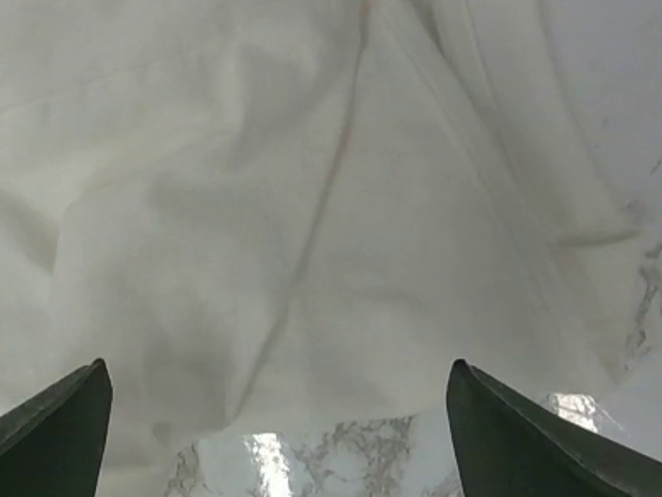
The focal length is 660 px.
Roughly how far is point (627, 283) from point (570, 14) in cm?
8.1

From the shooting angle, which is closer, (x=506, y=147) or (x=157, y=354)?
(x=506, y=147)

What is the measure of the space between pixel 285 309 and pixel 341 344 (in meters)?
0.02

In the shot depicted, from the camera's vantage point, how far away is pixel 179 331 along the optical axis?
0.23 meters

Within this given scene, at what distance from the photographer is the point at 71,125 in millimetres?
234

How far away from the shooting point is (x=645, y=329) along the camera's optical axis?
200 mm

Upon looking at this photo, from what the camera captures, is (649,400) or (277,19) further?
(277,19)

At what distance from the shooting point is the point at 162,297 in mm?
230

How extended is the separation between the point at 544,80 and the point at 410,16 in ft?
0.15

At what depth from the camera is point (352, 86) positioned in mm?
215

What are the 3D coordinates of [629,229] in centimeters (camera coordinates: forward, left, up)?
(20.0, -8.7, 0.5)

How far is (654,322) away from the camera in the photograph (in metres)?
0.20

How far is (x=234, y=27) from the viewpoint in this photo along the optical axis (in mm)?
223

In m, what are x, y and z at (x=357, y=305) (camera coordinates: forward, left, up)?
(0.217, -0.009, -0.019)

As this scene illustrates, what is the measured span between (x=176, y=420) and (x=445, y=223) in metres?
0.12

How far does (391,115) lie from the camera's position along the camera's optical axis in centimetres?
21.3

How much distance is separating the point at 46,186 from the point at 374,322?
130 mm

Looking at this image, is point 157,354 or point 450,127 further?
point 157,354

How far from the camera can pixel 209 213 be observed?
226 millimetres

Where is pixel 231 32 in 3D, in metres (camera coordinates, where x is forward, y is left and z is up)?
(0.223, 0.034, 0.072)

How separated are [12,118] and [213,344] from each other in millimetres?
111
